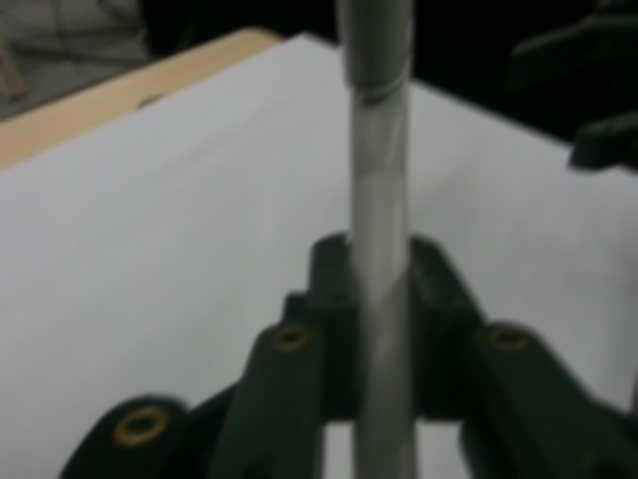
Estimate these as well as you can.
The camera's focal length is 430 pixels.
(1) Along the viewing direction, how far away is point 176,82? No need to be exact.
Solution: about 0.52 m
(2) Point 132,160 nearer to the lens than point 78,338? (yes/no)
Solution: no
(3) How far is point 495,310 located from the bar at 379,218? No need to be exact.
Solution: about 0.26 m
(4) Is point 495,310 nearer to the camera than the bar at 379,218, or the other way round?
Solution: the bar at 379,218
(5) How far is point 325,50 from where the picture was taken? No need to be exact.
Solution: about 0.58 m
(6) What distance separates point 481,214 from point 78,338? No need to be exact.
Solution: about 0.34 m
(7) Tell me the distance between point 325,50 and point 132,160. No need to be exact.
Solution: about 0.32 m
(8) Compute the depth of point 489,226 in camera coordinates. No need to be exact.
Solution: about 0.39 m
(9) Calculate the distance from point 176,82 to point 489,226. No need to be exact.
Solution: about 0.39 m
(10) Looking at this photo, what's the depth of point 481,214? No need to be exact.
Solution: about 0.40 m
